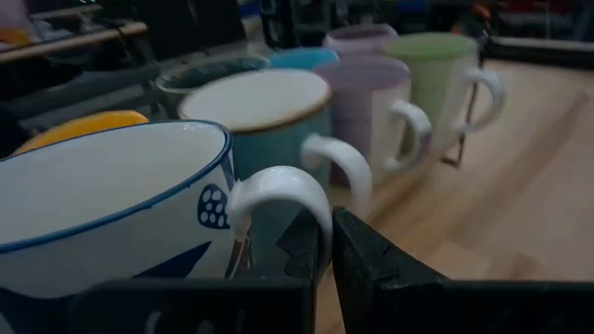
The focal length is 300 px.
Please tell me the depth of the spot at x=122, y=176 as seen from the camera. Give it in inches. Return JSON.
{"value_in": 5.2}
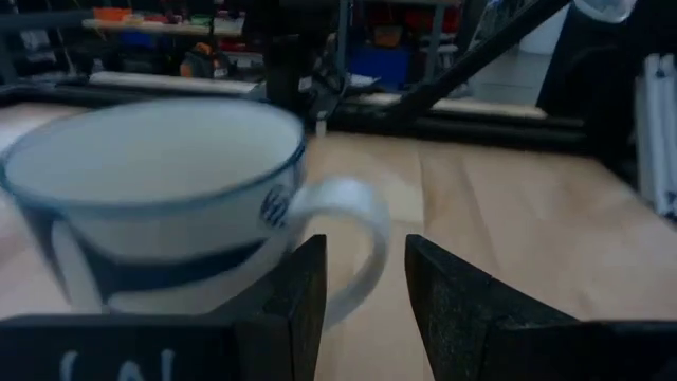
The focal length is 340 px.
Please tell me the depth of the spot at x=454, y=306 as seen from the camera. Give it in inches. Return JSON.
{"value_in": 2.9}
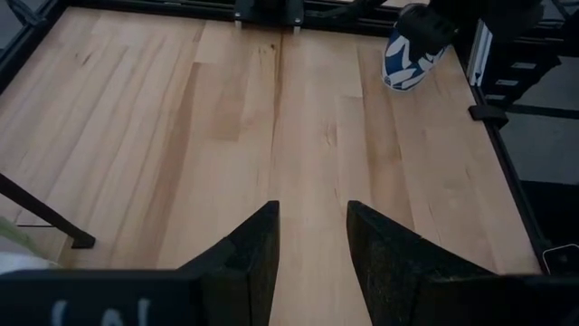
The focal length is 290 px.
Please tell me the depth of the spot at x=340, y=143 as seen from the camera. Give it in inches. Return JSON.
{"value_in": 16.6}
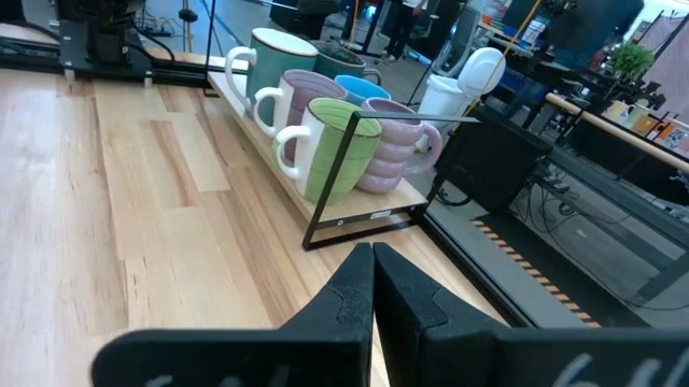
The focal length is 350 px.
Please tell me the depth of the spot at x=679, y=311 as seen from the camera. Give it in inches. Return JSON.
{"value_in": 86.9}
